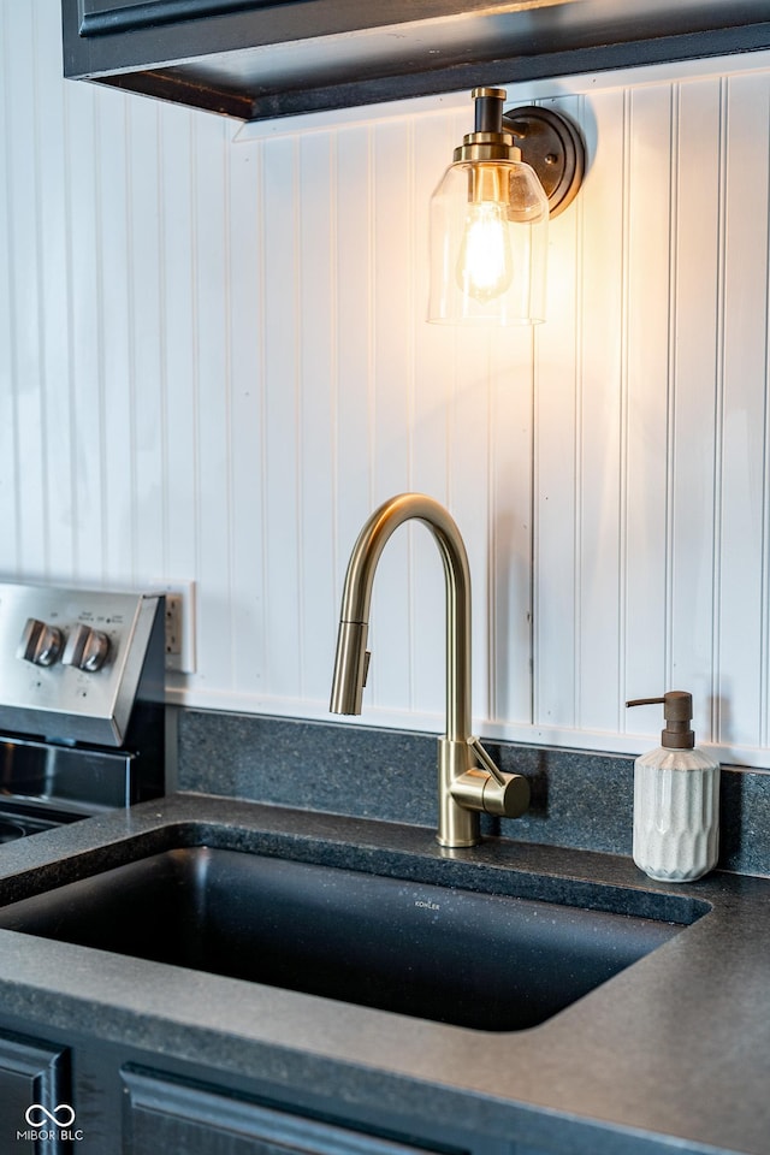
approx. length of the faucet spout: 0.4 m.
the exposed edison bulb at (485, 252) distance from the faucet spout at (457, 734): 0.5 m.
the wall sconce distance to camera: 2.2 m.
